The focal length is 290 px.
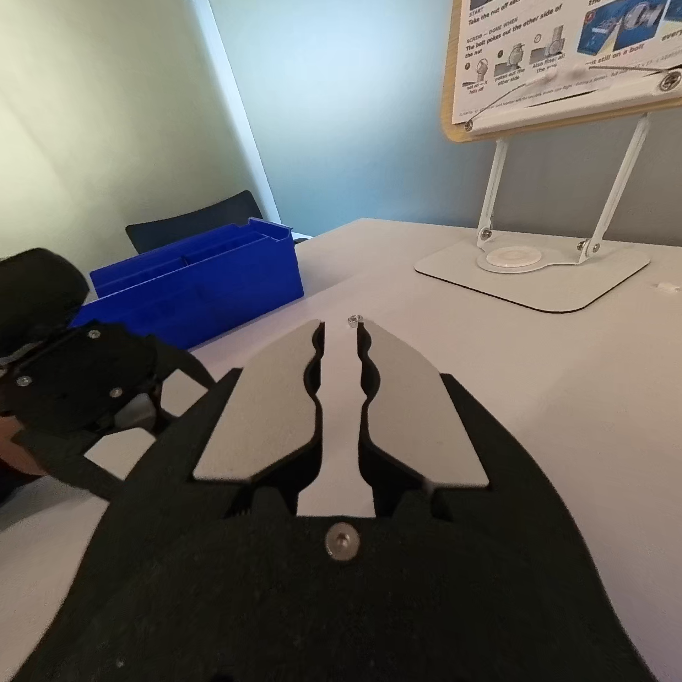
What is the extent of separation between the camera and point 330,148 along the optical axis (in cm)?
79.0

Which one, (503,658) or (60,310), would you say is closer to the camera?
(503,658)

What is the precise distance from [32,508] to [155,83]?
1363mm

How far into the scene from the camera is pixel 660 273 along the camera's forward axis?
289 mm

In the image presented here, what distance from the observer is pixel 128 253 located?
1138mm

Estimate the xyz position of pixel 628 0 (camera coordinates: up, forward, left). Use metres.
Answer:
(0.284, 0.239, -0.240)

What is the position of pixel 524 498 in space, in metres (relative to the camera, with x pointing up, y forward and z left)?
(-0.032, 0.059, -0.038)

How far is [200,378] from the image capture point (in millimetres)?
203

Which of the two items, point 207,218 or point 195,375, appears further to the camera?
point 207,218

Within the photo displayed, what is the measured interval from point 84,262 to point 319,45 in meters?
1.07

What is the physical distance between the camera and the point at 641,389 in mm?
193

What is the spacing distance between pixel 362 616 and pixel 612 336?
0.981 feet

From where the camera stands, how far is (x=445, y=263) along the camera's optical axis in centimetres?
41.9

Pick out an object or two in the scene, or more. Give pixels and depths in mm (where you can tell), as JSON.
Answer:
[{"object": "small silver nut", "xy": [354, 320]}, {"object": "blue bin", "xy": [199, 284], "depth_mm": 351}, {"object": "dark chair", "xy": [191, 217], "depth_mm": 1093}, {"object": "white stand", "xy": [534, 272], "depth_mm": 338}, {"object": "printed sheet", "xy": [553, 63], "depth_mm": 292}]

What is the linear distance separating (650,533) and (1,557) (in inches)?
15.42

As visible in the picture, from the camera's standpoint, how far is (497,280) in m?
0.34

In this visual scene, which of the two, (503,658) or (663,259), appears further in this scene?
(663,259)

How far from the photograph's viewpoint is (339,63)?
2.055ft
